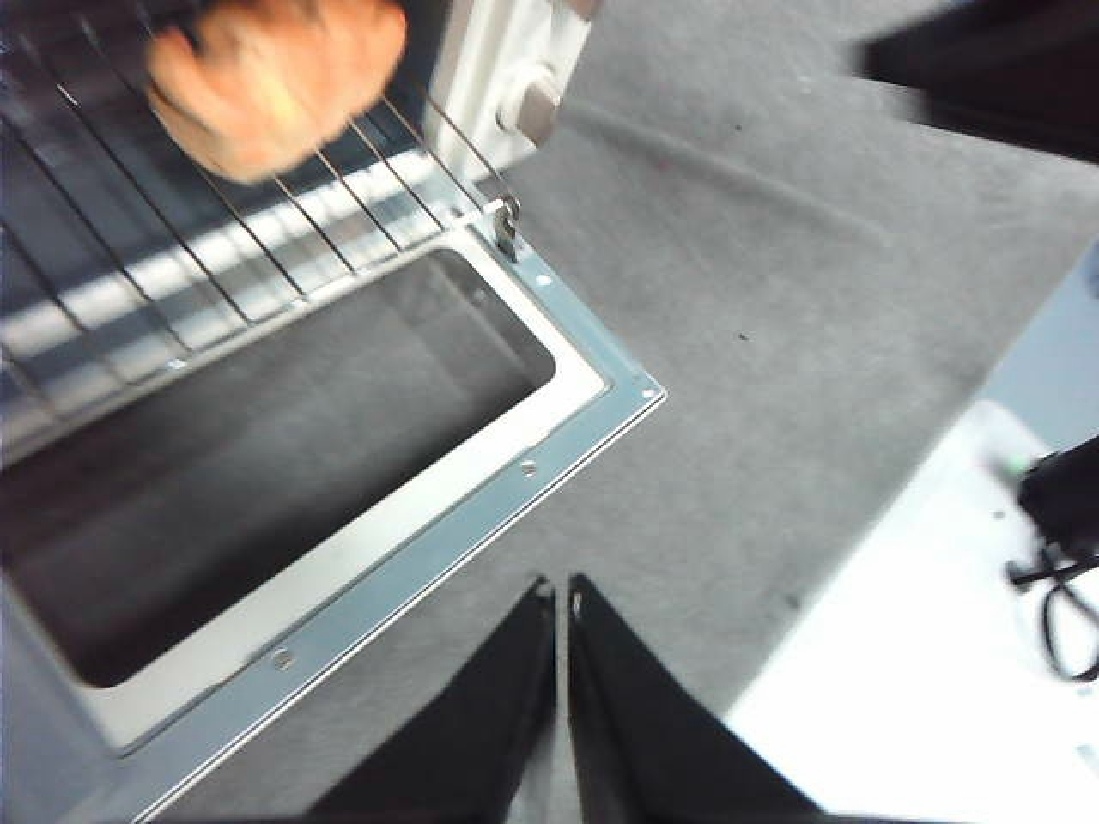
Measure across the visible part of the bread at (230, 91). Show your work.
True size ≈ 9.0 cm
Edges: (148, 91), (382, 91)
Size in the image = 382 - 148 = 234 px
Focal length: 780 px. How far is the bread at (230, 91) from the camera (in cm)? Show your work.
Distance from the camera = focal length · true size / size in the image = 780 · 9.0 / 234 = 30.0 cm
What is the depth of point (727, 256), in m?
0.506
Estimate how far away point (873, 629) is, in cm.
41.3
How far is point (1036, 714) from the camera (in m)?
0.424
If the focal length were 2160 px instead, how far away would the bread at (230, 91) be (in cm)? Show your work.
Distance from the camera = focal length · true size / size in the image = 2160 · 9.0 / 234 = 83.1 cm
